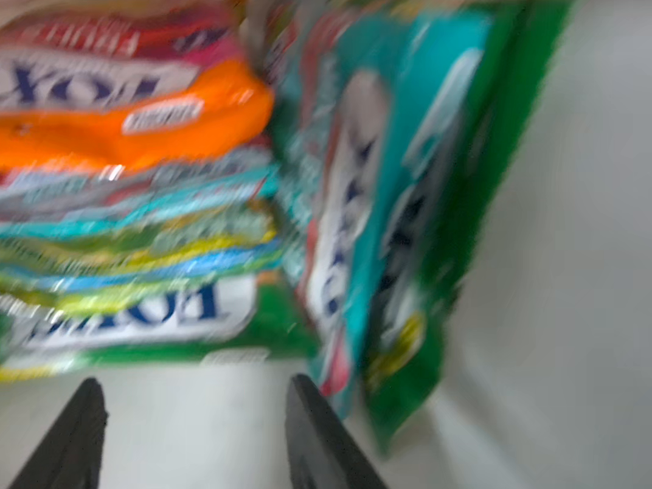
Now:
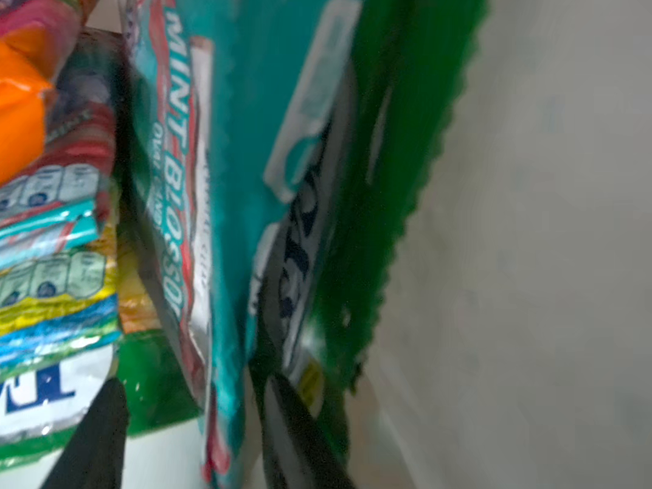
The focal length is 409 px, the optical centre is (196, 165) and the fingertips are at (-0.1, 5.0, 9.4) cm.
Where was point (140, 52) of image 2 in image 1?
[287, 78]
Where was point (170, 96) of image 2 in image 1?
[315, 111]
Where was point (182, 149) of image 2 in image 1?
[320, 151]
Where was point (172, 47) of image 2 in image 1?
[324, 77]
